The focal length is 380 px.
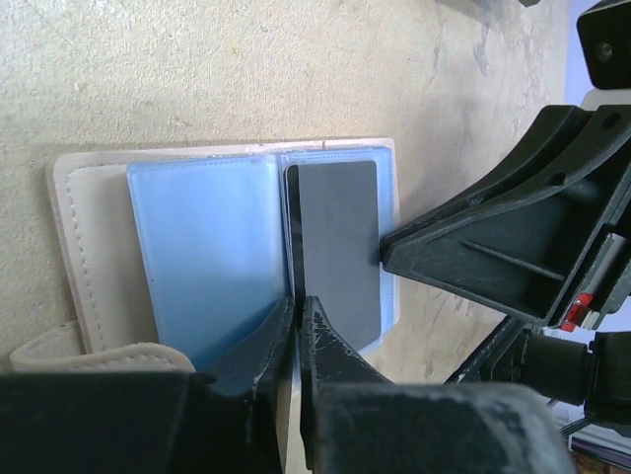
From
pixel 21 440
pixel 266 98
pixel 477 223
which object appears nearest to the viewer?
pixel 21 440

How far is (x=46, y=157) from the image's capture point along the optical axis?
0.091m

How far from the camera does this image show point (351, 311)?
0.583 feet

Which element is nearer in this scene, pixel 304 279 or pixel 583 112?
pixel 304 279

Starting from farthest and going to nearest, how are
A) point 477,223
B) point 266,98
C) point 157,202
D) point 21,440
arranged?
1. point 477,223
2. point 266,98
3. point 157,202
4. point 21,440

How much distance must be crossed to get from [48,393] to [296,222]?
0.118 m

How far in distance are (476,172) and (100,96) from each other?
27.9cm

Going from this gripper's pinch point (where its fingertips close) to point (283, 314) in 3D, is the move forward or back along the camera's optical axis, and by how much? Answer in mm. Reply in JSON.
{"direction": "back", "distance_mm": 28}

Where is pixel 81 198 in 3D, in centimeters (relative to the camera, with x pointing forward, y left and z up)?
(9.8, 6.1, 1.1)

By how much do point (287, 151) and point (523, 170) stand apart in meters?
0.116

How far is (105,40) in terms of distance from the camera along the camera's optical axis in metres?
0.099

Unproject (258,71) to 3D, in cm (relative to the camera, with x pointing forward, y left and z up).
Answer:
(13.7, 2.2, 6.0)

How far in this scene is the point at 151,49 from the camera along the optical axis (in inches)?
4.24

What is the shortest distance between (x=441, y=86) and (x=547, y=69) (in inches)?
12.30

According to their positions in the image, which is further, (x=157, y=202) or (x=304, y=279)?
(x=304, y=279)

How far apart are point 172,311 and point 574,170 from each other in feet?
0.545

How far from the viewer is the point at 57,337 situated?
96 mm

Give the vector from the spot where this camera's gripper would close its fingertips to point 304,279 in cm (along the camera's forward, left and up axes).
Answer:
(0.5, -0.2, 0.9)

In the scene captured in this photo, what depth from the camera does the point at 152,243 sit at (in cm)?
10.8

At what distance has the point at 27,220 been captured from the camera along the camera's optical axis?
0.293 feet

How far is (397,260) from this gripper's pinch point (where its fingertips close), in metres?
0.051

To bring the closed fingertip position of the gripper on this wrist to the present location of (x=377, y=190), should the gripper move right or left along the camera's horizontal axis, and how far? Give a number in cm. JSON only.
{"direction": "right", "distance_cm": 3.6}

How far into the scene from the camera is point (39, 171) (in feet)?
0.297

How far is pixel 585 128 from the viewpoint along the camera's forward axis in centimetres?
16.9

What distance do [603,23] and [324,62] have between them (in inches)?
5.39

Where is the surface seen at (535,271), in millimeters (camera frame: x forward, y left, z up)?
(172, -97, -14)

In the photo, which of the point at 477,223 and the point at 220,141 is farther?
the point at 477,223
